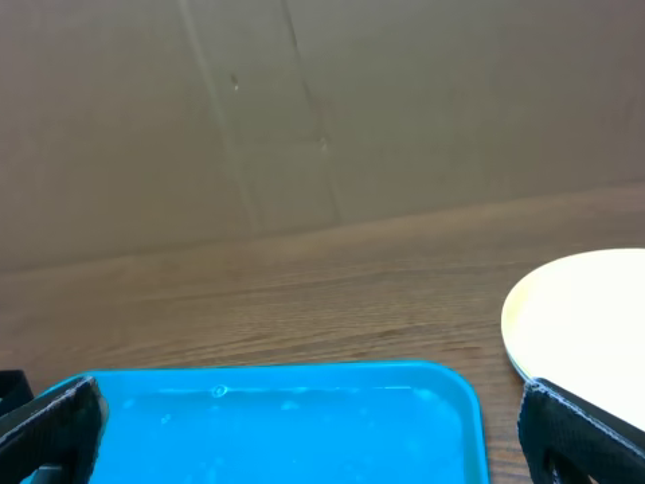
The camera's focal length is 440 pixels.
Q: closer to camera: the point at (131, 371) or the point at (22, 304)?
A: The point at (131, 371)
Q: Tell me if the point at (513, 125) is farther away than the point at (445, 319).
A: Yes
Q: Estimate the camera's range to the point at (237, 211). No need to be exact. Write numbers in words.
A: Twenty-seven inches
Q: I wonder if the point at (15, 30) is further away from the camera than the point at (501, 413).
A: Yes
Q: Estimate the true distance between the point at (501, 413) and the point at (131, 371). No need to be exact. Write numbers in words.
A: Thirteen inches
